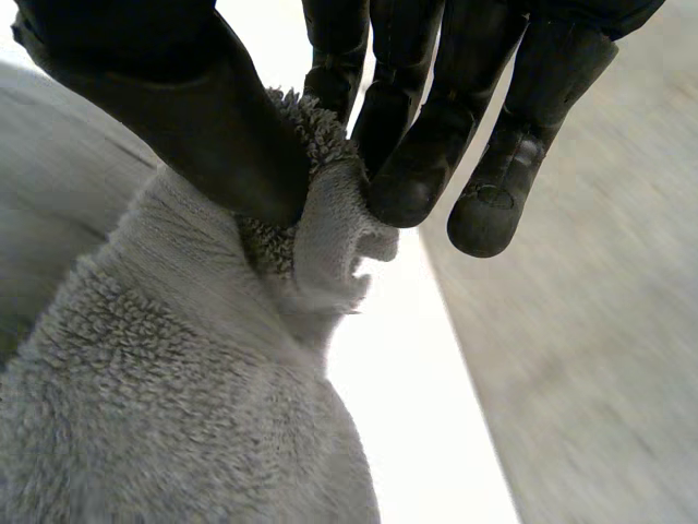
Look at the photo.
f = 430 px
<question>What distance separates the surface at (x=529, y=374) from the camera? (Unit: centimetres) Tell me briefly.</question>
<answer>From the lens, the surface at (x=529, y=374) is about 57.2 cm away.</answer>
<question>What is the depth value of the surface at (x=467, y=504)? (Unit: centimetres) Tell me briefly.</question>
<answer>From the viewpoint of this photo, the surface at (x=467, y=504) is 44.0 cm away.</answer>
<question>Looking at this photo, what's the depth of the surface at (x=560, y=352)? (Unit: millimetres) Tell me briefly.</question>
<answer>Along the camera's viewing axis, the surface at (x=560, y=352) is 559 mm out.</answer>
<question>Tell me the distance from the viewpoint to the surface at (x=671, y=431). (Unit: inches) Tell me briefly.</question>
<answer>The surface at (x=671, y=431) is at a depth of 18.7 in.</answer>
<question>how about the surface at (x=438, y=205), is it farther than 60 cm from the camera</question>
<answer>yes</answer>
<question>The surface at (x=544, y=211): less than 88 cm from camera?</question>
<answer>yes</answer>
